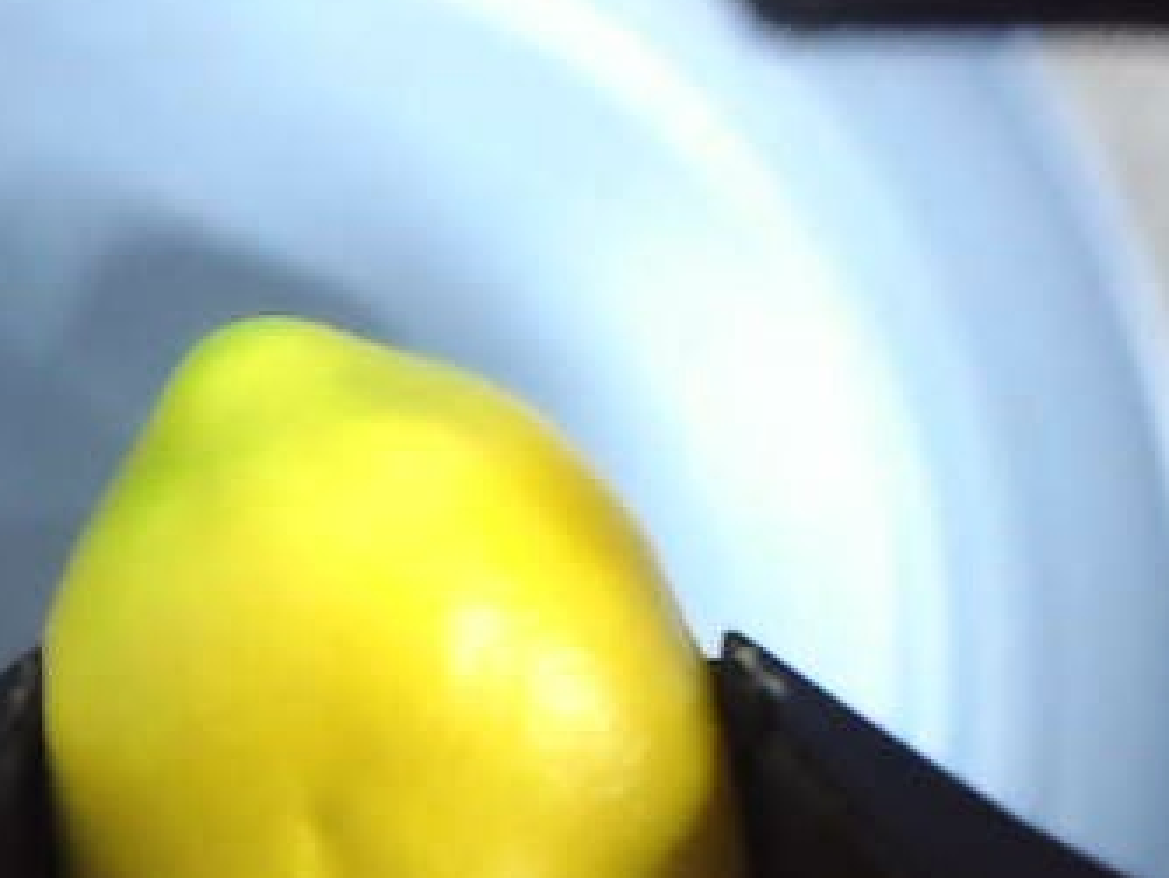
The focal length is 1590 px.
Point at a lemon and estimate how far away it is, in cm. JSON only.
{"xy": [393, 785], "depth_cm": 10.6}
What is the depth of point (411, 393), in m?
0.13
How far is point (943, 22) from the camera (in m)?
0.14
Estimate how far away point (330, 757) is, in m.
0.11
